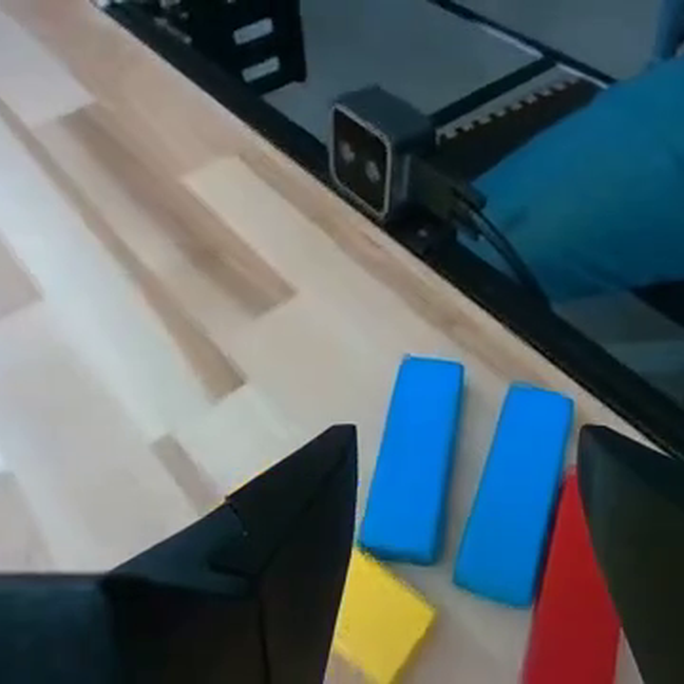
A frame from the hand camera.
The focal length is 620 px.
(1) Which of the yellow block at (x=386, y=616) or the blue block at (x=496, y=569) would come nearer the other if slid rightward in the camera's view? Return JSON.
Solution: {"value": "the yellow block"}
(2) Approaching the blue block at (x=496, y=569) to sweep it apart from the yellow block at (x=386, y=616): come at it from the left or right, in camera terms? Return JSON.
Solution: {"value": "left"}
